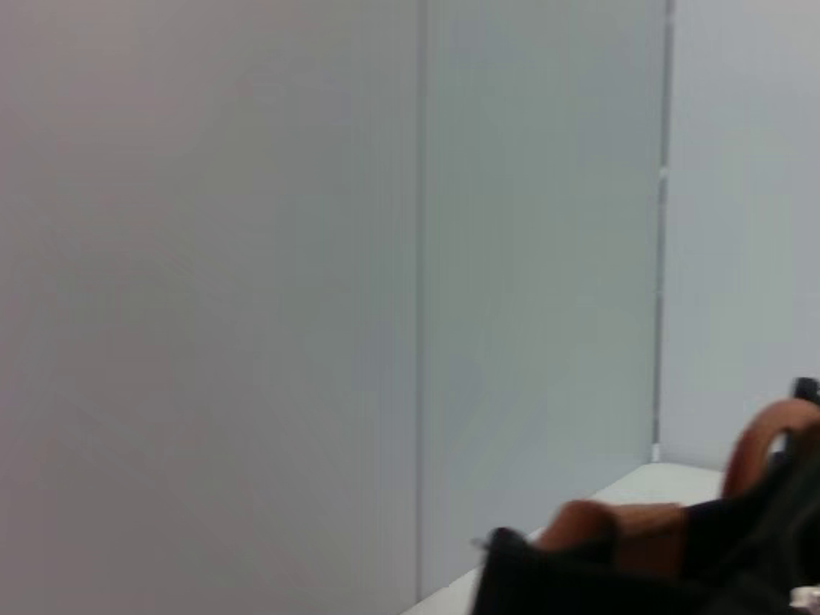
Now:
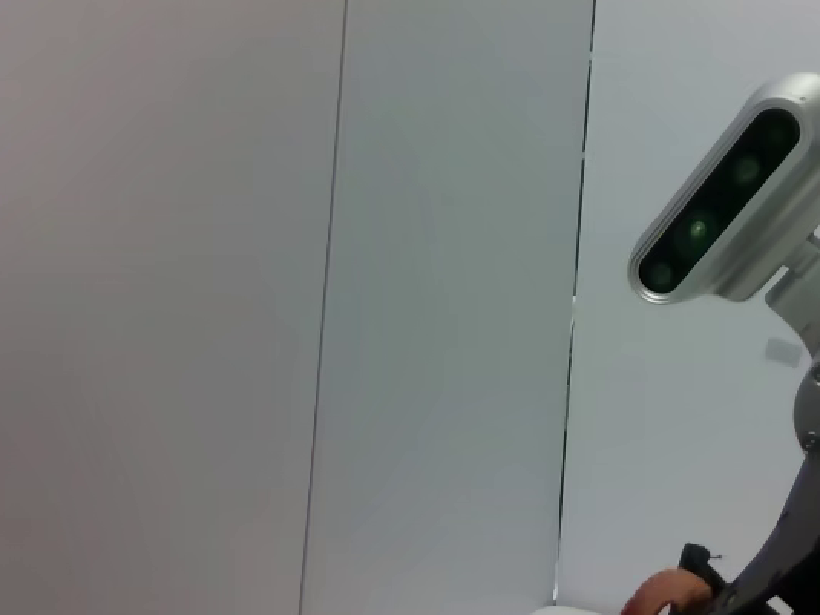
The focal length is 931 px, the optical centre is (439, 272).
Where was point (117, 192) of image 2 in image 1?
[217, 74]
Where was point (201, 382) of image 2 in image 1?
[311, 256]
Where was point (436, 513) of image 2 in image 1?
[537, 376]
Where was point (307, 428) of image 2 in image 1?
[411, 298]
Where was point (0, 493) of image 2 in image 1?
[143, 362]
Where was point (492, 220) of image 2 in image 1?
[577, 84]
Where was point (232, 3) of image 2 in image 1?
out of view
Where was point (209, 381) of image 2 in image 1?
[318, 255]
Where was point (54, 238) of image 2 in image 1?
[165, 122]
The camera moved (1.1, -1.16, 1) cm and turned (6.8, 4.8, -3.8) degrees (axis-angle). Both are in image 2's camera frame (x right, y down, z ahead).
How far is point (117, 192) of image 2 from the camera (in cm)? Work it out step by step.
Same point in image 1: (217, 74)
Lens distortion: small
Corrected for the turn = (217, 74) rotated by (-6.8, -4.8, 3.8) degrees = (148, 167)
Parallax in x = 148 − 117 = 31 px
Pixels from centre = 148 − 439 = -291 px
Depth = (focal length × move right − pixels from centre × move ahead) / parallax = (931 × 1.1 − (-291) × 1) / 31 = (1024.1 − (-291)) / 31 = 1315.1 / 31 = 42.4 cm
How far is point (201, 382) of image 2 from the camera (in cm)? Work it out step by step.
Same point in image 1: (311, 256)
Lens distortion: small
Corrected for the turn = (311, 256) rotated by (-6.8, -4.8, 3.8) degrees = (227, 356)
Parallax in x = 227 − 201 = 26 px
Pixels from centre = 227 − 439 = -212 px
Depth = (focal length × move right − pixels from centre × move ahead) / parallax = (931 × 1.1 − (-212) × 1) / 26 = (1024.1 − (-212)) / 26 = 1236.1 / 26 = 47.5 cm
